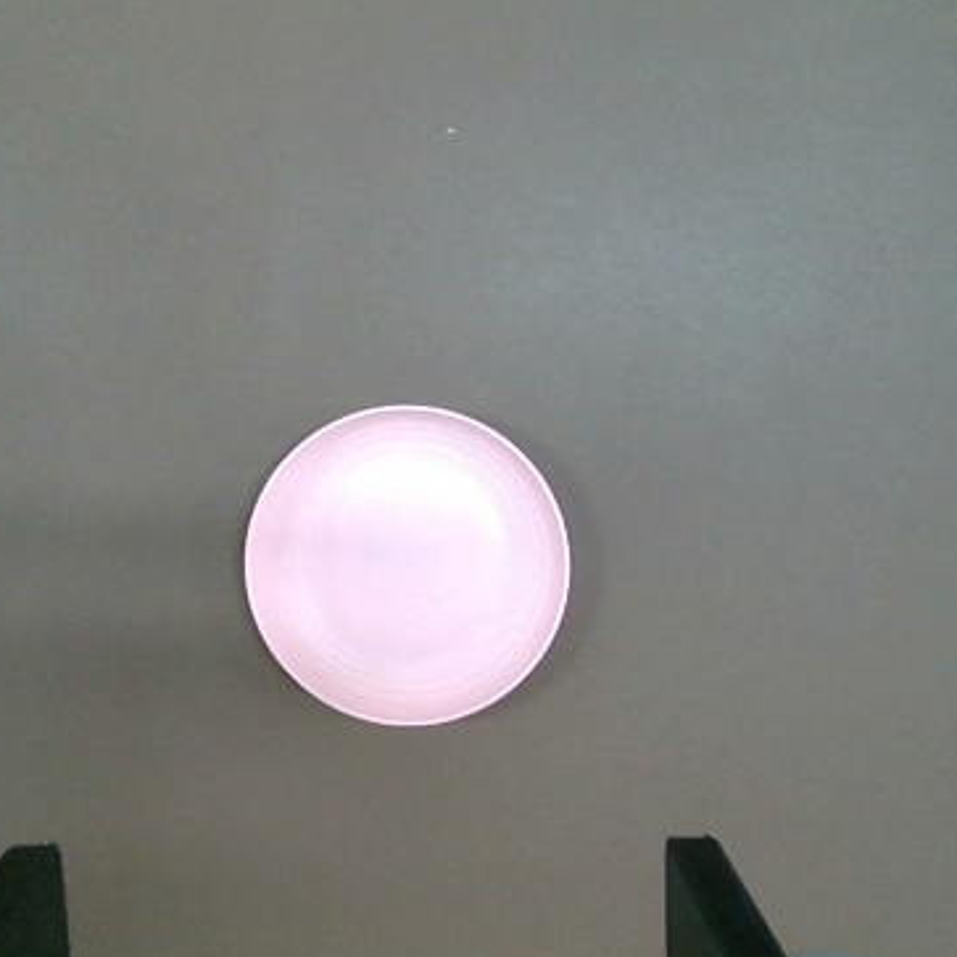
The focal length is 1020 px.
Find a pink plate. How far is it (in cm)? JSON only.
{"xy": [407, 541], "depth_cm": 62.9}
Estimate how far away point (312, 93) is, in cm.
61.1
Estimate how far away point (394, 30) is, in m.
0.60
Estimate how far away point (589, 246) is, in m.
0.61
